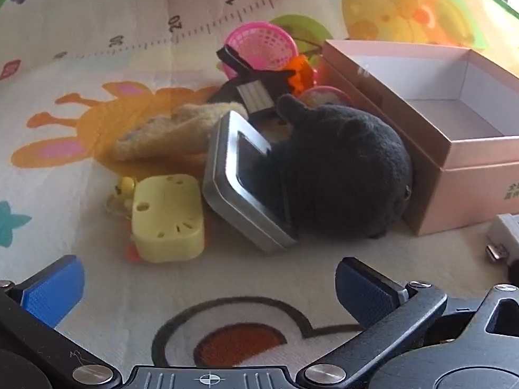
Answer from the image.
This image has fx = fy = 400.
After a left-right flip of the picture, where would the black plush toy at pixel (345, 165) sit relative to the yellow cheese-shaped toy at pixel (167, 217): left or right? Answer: left
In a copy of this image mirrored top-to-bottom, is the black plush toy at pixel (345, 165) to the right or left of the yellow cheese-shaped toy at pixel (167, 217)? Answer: right
